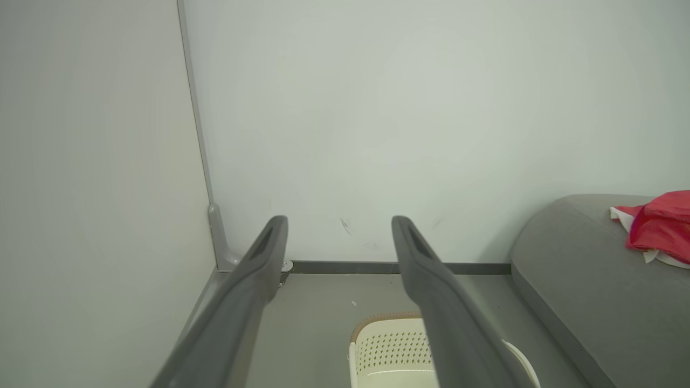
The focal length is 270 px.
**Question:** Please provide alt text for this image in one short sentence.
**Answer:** Two grey gripper fingers extend into a plain room with pale walls and a grey floor.

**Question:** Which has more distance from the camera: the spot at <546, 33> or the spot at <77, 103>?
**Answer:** spot at <546, 33>

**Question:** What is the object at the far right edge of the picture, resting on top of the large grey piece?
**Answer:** A red and white cloth

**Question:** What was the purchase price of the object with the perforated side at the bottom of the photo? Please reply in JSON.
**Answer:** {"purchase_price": null, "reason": "The price cannot be determined from the photo."}

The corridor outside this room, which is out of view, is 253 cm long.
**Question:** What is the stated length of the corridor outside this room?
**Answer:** The corridor is stated to be 253 cm long.

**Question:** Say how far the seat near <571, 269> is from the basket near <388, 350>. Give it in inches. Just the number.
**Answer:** 17.2

